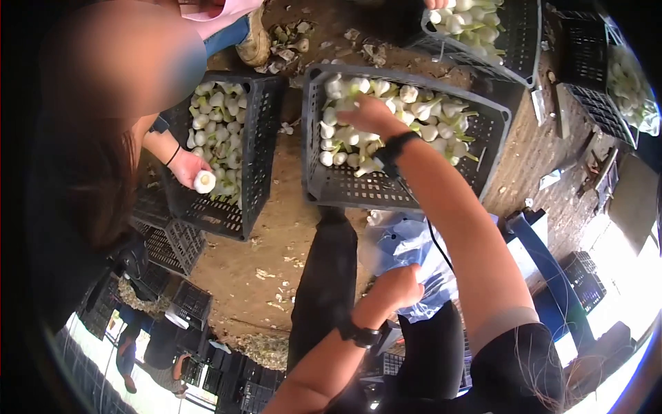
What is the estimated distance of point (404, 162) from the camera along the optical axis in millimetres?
320

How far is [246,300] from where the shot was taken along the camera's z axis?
1211 mm

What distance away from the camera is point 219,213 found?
1.903 ft

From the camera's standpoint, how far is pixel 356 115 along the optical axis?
364mm

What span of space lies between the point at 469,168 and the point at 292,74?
1.813 ft

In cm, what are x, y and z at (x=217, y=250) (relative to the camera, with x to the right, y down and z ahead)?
(-67.9, 20.2, 92.7)

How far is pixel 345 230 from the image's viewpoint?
0.64 metres

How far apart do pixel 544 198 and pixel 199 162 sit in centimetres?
119.1

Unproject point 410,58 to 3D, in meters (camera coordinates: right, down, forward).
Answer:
(0.165, -0.420, 0.456)

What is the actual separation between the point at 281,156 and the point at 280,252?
46.7 cm

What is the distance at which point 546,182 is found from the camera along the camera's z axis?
0.55 metres

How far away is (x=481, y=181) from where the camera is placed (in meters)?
0.46

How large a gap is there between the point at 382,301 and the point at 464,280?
0.15m

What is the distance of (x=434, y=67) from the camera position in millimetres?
467

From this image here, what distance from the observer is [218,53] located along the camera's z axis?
1.336 feet

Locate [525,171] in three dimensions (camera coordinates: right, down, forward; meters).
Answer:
(0.607, -0.138, 0.537)
